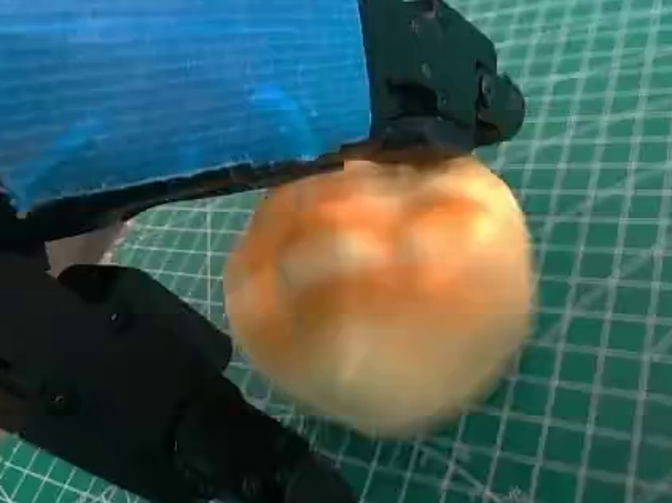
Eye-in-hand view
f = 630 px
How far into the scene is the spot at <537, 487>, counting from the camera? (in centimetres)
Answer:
13.2 cm
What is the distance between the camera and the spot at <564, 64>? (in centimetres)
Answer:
20.4 cm
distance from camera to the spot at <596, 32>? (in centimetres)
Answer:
20.6 cm
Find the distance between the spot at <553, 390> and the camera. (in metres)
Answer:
0.142 m
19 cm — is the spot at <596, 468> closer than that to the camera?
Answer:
Yes
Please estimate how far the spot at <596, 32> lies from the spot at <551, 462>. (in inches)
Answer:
5.7 in
